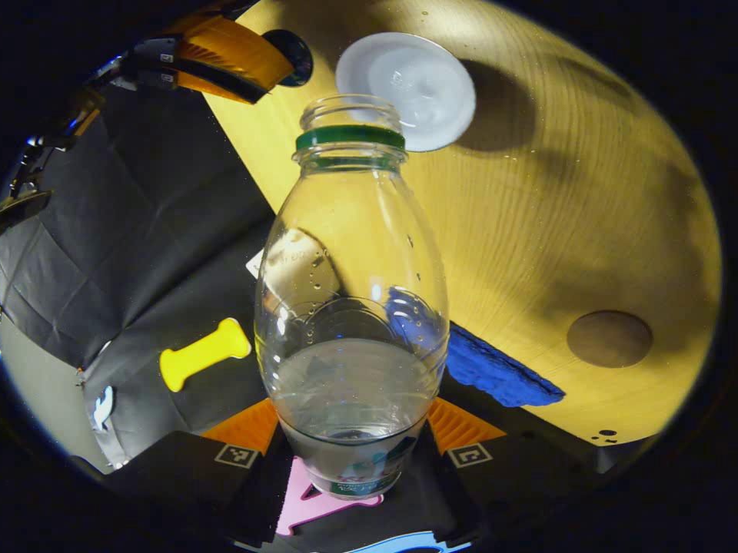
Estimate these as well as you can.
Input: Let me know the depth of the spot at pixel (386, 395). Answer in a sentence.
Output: In camera coordinates, the spot at pixel (386, 395) has a depth of 74 mm.
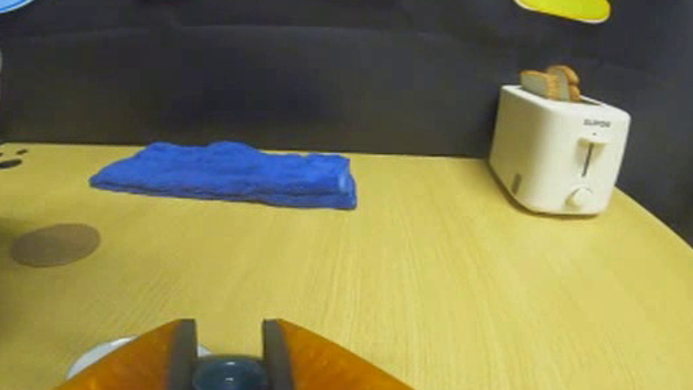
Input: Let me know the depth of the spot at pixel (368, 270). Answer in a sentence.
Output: In camera coordinates, the spot at pixel (368, 270) has a depth of 401 mm.
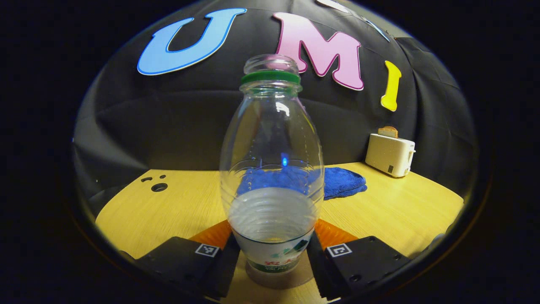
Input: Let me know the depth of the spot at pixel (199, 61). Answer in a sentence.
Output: In camera coordinates, the spot at pixel (199, 61) has a depth of 221 mm.
